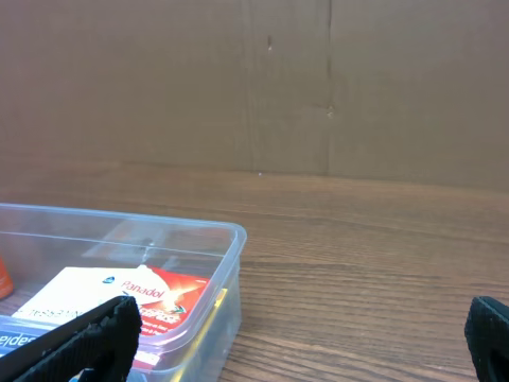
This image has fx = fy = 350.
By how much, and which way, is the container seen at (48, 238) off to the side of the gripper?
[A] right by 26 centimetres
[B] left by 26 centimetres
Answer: [B] left by 26 centimetres
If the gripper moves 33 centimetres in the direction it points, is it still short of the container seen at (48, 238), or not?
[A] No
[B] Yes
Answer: [A] No
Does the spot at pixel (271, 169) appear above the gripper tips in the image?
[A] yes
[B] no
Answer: [A] yes
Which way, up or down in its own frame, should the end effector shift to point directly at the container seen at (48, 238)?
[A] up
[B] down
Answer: [B] down
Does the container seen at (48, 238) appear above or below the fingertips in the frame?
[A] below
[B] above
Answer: [B] above
